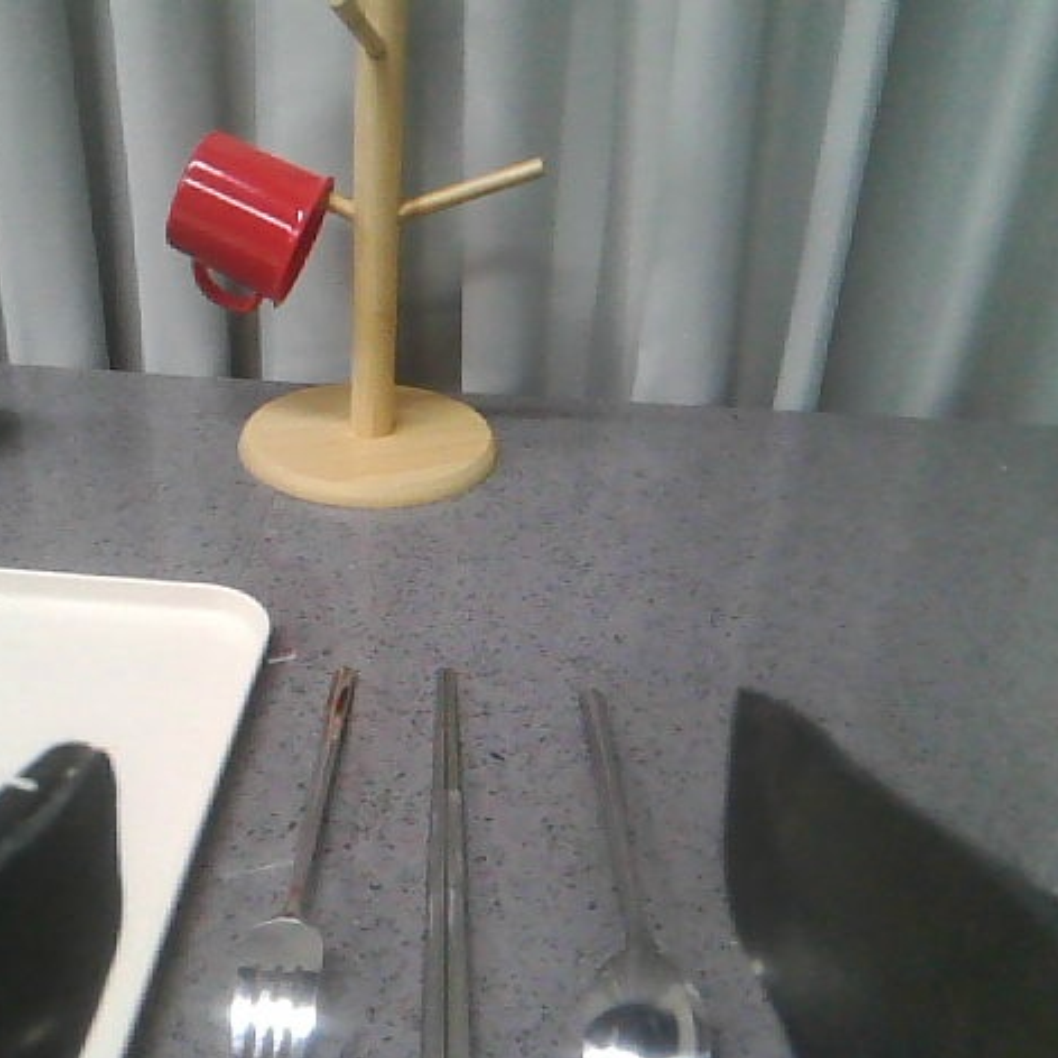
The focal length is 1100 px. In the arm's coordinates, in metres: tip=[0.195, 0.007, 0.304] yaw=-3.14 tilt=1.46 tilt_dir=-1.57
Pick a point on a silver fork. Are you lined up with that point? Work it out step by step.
Silver fork: at (283, 953)
Spot straight below the gripper: below the image
Gap right in the image ≈ -0.045 m
Gap up in the image ≈ 0.140 m
Image right, in the arm's axes = (cos(yaw), sin(yaw)) = (cos(-3.14), sin(-3.14)) = (-1.000, -0.002)
Image up, in the arm's axes = (-sin(yaw), cos(yaw)) = (0.002, -1.000)
Move = gap right * image right + gap up * image up = -0.045 * (-1.000, -0.002) + 0.140 * (0.002, -1.000) = (0.045, -0.140) m
Target = tip + move = (0.195, 0.007) + (0.045, -0.140) = (0.240, -0.133) m
Distance to move = sqrt(0.045^2 + (-0.140)^2) = 0.147 m
Lined up (within 0.02 m)? 0.147 >= 0.02, so no
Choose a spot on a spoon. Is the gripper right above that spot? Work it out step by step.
Spoon: at (642, 1014)
Spot straight below the gripper: below the image
Gap right in the image ≈ 0.058 m
Gap up in the image ≈ 0.128 m
Image right, in the arm's axes = (cos(yaw), sin(yaw)) = (cos(-3.14), sin(-3.14)) = (-1.000, -0.002)
Image up, in the arm's axes = (-sin(yaw), cos(yaw)) = (0.002, -1.000)
Move = gap right * image right + gap up * image up = 0.058 * (-1.000, -0.002) + 0.128 * (0.002, -1.000) = (-0.058, -0.128) m
Target = tip + move = (0.195, 0.007) + (-0.058, -0.128) = (0.137, -0.121) m
Distance to move = sqrt((-0.058)^2 + (-0.128)^2) = 0.141 m
Lined up (within 0.02 m)? 0.141 >= 0.02, so no
